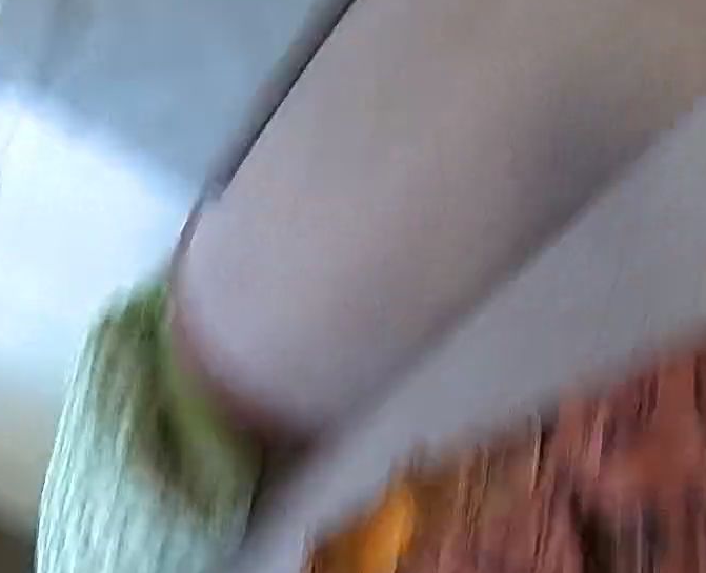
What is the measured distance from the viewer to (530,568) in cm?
30.0

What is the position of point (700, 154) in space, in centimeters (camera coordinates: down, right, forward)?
(-10.7, 23.7, 40.6)

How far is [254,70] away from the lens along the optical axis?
2.089 ft

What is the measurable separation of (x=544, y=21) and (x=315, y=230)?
28.2cm

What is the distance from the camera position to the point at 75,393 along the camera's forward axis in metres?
0.820

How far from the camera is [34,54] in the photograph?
683 mm

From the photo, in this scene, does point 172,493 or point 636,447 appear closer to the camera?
point 636,447

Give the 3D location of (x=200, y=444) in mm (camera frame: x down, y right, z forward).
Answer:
(174, -172, 707)

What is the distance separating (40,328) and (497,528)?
976 mm

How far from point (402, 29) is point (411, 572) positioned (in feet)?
1.380

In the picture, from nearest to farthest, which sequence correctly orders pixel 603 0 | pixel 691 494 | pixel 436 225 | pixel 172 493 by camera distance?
pixel 691 494 → pixel 603 0 → pixel 436 225 → pixel 172 493

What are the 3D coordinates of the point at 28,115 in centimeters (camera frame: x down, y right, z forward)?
(-28.2, -45.8, 86.5)

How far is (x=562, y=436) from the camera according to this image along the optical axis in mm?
339

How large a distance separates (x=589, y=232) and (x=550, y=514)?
0.788ft

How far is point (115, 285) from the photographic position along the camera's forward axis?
3.375ft

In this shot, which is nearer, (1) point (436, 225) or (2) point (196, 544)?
(1) point (436, 225)

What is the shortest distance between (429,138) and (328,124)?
0.095 metres

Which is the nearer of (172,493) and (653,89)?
(653,89)

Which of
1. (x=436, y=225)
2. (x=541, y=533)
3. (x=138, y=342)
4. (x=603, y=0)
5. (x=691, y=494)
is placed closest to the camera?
(x=691, y=494)

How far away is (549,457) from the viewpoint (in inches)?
13.38

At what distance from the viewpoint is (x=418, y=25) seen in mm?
513

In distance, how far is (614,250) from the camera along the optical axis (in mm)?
436

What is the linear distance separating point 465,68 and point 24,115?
0.672 m
